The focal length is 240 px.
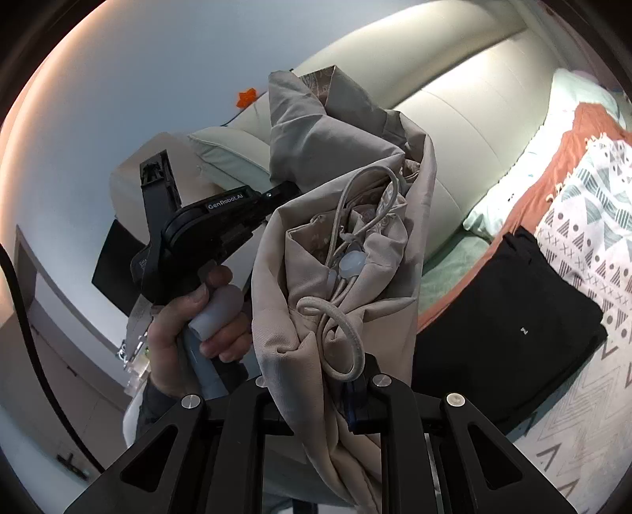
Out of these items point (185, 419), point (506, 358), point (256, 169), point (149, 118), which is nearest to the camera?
point (185, 419)

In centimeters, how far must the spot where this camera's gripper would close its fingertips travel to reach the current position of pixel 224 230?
9.0

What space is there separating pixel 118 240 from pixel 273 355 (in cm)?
82.3

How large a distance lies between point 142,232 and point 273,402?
714 mm

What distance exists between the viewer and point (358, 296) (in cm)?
10.0

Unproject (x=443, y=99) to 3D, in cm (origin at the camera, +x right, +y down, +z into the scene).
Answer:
(35.0, -49.2, 49.5)

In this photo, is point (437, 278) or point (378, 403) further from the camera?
point (437, 278)

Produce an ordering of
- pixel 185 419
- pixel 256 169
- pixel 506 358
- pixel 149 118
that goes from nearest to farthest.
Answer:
pixel 185 419
pixel 506 358
pixel 256 169
pixel 149 118

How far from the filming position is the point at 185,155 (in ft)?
1.800

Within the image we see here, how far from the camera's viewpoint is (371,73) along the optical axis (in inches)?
18.98

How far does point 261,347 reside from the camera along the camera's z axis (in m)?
0.070

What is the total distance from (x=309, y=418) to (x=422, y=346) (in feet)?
1.233

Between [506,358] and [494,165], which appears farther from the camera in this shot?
[494,165]

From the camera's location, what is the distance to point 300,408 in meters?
0.068

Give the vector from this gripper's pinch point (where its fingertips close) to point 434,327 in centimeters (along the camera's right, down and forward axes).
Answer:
(20.1, 6.0, 26.2)

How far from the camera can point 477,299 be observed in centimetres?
35.5

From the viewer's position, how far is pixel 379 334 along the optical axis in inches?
3.99

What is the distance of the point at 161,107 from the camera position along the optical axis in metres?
0.510

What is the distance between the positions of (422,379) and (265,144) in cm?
56.3

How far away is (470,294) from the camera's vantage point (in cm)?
37.3

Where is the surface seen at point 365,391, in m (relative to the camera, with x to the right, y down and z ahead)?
(0.016, 0.042, 0.077)

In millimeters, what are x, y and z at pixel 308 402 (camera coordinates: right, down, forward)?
(-4, 41, 69)

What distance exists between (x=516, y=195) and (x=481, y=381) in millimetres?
460

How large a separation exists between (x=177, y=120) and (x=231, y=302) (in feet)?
2.398

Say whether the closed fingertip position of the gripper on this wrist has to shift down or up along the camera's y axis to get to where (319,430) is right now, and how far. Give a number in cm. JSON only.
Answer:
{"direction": "down", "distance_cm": 1.8}

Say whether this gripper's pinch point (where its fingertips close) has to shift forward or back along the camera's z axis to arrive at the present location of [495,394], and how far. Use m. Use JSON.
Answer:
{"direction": "forward", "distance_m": 0.105}

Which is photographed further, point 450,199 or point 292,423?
point 450,199
